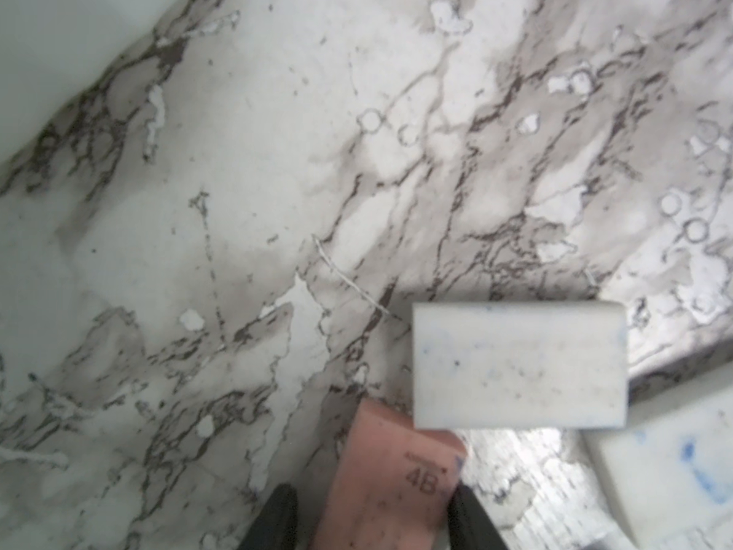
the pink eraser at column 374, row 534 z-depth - 8.3 centimetres
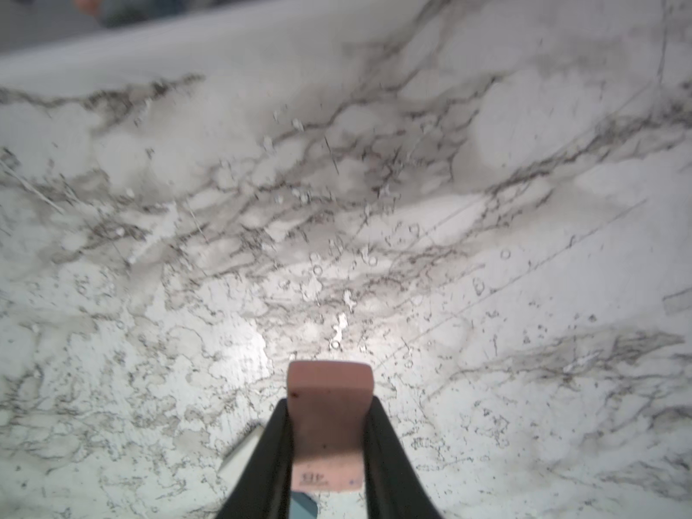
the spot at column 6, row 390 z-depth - 20.0 centimetres
